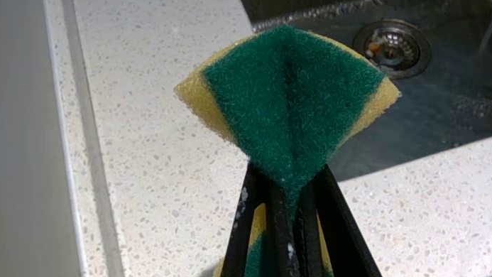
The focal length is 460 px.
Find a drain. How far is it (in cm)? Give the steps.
Position in the image: (392, 43)
Edge pixels: (368, 24), (424, 70)
Span in pixels = √((424 - 368)² + (70 - 24)²) = 72 px
Real span ≈ 11.6 cm
Distance from the camera = focal length · real span / span in pixels = 460 · 11.6 / 72 = 74.1 cm
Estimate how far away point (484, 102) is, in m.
0.650
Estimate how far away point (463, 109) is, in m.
0.642
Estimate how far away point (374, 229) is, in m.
0.337
